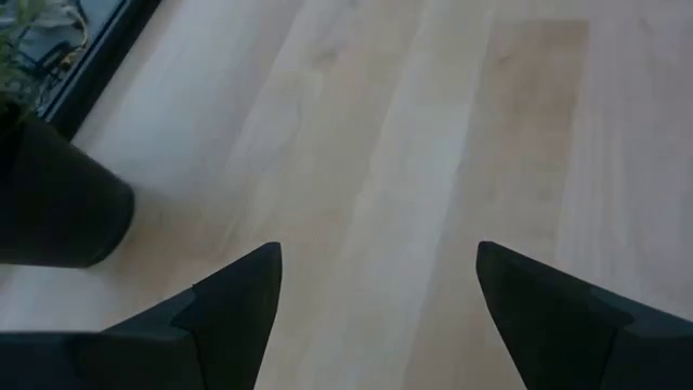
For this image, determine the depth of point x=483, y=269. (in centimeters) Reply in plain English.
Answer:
It's about 10.4 cm away.
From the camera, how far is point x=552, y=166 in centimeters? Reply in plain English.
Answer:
Estimated at 16.3 cm.
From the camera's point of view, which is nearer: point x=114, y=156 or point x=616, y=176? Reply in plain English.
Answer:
Point x=616, y=176 is nearer.
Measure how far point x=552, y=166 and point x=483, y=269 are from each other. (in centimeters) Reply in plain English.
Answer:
Looks like 8.9 cm.
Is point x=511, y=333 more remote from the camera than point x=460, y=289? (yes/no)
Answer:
no
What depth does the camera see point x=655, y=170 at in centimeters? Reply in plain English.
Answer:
Estimated at 15.0 cm.
